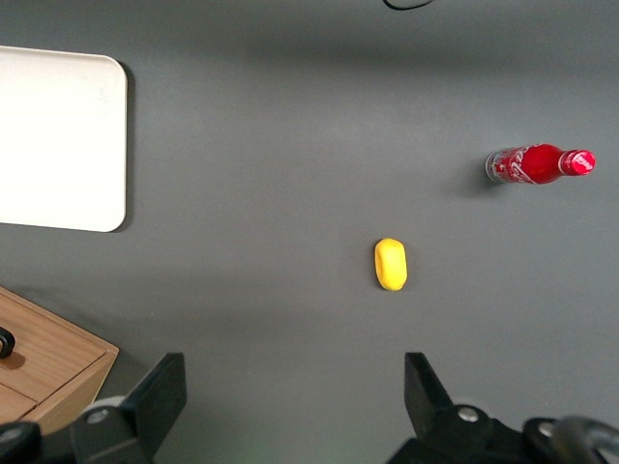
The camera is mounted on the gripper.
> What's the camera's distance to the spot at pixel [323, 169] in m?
about 0.58 m
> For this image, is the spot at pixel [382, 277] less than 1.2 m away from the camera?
yes
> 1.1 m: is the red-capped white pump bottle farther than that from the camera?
no red-capped white pump bottle in view
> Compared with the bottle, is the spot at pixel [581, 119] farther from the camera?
yes
